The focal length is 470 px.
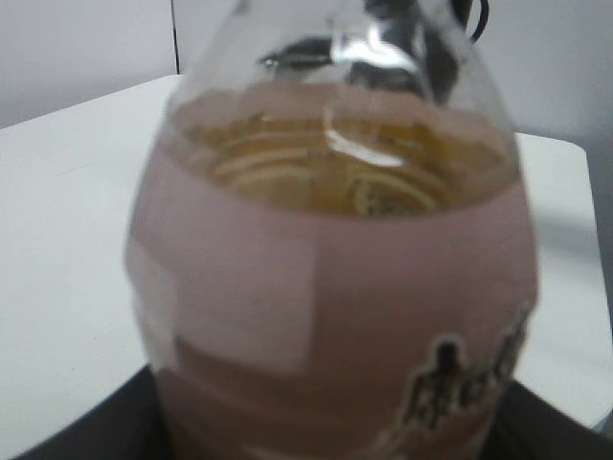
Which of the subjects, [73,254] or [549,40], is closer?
[73,254]

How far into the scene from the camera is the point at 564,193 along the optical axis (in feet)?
1.173

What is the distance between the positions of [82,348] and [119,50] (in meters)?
0.404

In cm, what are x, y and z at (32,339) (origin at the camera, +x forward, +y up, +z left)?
(21.7, -5.6, 12.7)

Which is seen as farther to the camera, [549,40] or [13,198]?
[549,40]

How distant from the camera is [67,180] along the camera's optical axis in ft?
1.094

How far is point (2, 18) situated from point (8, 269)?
30.4 centimetres

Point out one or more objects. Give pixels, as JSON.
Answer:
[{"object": "bottle", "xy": [330, 287]}]

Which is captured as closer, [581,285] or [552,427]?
[552,427]

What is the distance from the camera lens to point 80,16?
48.4 centimetres

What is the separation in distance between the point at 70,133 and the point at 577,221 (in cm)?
39.5

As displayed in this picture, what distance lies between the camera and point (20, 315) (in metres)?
0.228

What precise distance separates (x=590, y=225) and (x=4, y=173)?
0.403m

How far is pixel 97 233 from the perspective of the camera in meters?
0.289

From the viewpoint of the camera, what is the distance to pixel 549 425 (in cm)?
7.0

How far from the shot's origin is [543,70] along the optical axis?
1.357 ft

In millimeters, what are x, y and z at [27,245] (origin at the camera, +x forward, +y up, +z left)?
(270, -17, 161)

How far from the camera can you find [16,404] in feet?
0.622
